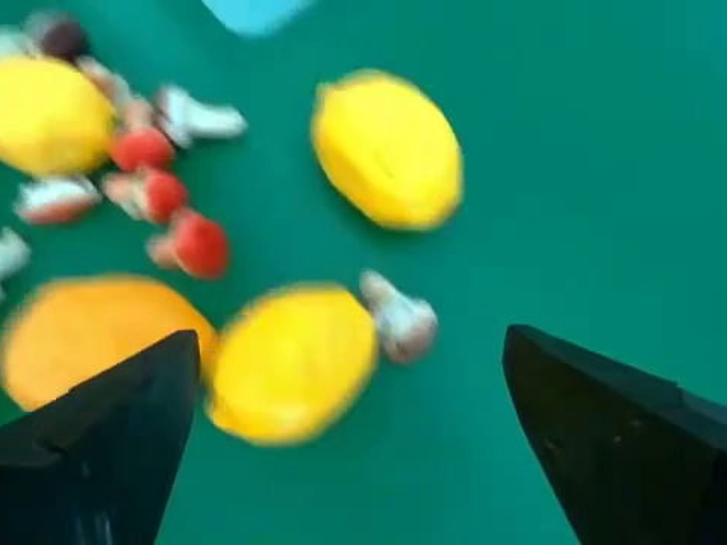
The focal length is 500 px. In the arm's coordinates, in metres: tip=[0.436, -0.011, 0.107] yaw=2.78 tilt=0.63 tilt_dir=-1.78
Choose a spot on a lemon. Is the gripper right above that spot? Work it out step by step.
Lemon: pixel (291, 361)
Where the gripper would land: (348, 378)
Error right in the picture ≈ -0.021 m
Error up in the picture ≈ 0.006 m
Picture right, in the arm's axes = (cos(yaw), sin(yaw)) = (cos(2.78), sin(2.78)) = (-0.935, 0.354)
Picture up, in the arm's axes = (-sin(yaw), cos(yaw)) = (-0.354, -0.935)
Move = error right × picture right + error up × picture up = -0.021 × (-0.935, 0.354) + 0.006 × (-0.354, -0.935) = (0.018, -0.013) m
Target = tip + move = (0.436, -0.011) + (0.018, -0.013) = (0.454, -0.024) m
Distance to move = √(0.018² + (-0.013)²) = 0.022 m
Lined up (within 0.02 m)? 0.022 ≥ 0.02, so no
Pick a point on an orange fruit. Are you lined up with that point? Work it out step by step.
Orange fruit: pixel (102, 336)
Where the gripper would land: (348, 378)
Error right in the picture ≈ -0.096 m
Error up in the picture ≈ 0.015 m
Picture right, in the arm's axes = (cos(yaw), sin(yaw)) = (cos(2.78), sin(2.78)) = (-0.935, 0.354)
Picture up, in the arm's axes = (-sin(yaw), cos(yaw)) = (-0.354, -0.935)
Move = error right × picture right + error up × picture up = -0.096 × (-0.935, 0.354) + 0.015 × (-0.354, -0.935) = (0.084, -0.048) m
Target = tip + move = (0.436, -0.011) + (0.084, -0.048) = (0.520, -0.059) m
Distance to move = √(0.084² + (-0.048)²) = 0.097 m
Lined up (within 0.02 m)? 0.097 ≥ 0.02, so no
